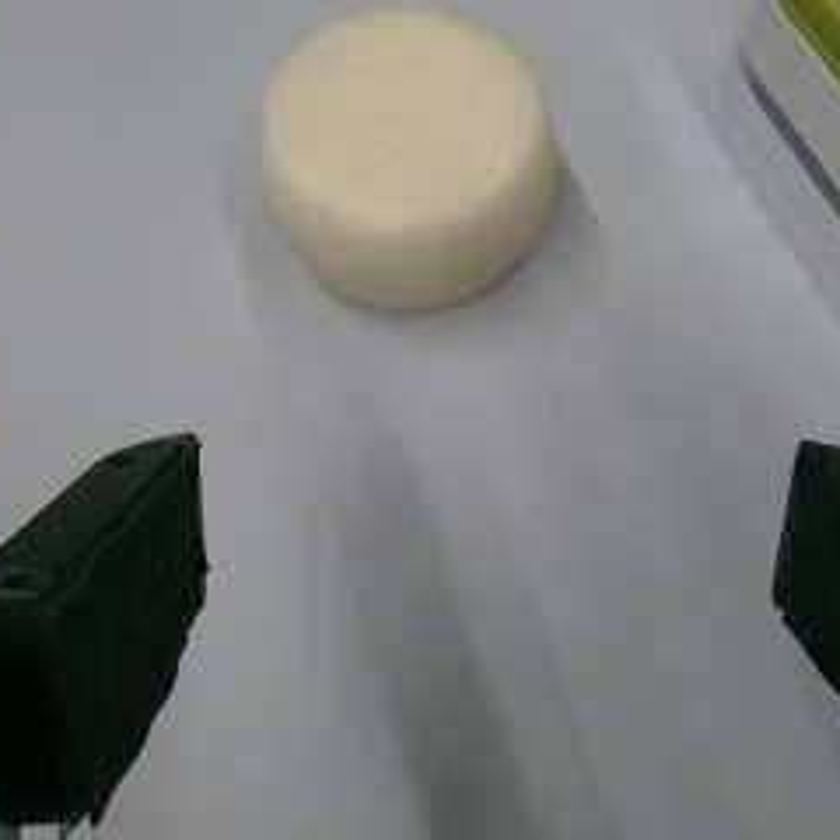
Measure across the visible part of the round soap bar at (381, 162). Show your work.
True size ≈ 6.2 cm
Endpoints: (264, 162), (558, 162)
Apparent size = 558 - 264 = 294 px
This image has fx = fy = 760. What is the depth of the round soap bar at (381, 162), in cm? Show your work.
Depth = focal length * true size / apparent size = 760 * 6.2 / 294 = 16.0 cm
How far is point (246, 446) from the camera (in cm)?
17.3
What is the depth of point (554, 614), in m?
0.158
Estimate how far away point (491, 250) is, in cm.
16.1
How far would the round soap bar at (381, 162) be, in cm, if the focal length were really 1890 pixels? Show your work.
Depth = focal length * true size / apparent size = 1890 * 6.2 / 294 = 39.9 cm
